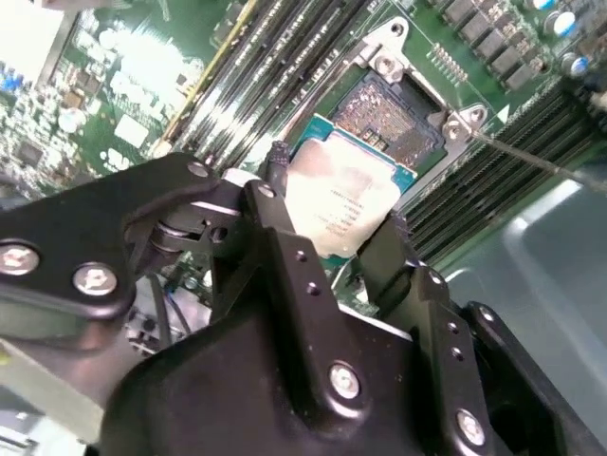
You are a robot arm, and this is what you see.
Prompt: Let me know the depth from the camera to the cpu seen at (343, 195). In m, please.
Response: 0.141 m

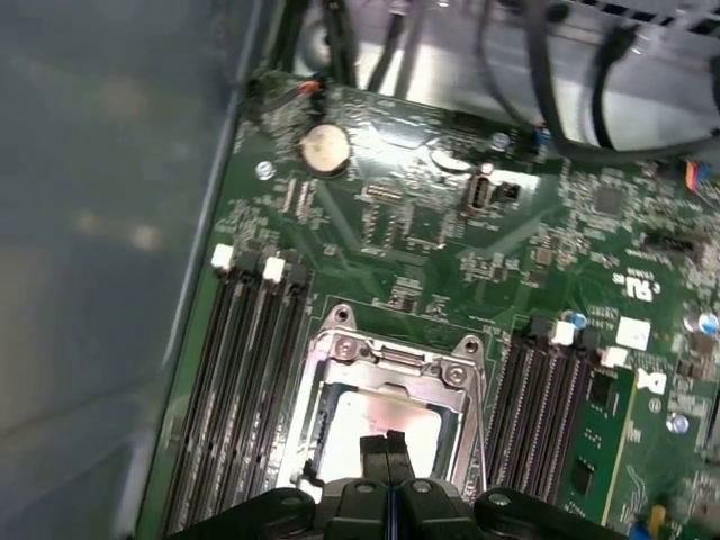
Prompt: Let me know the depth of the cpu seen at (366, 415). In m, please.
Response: 0.179 m

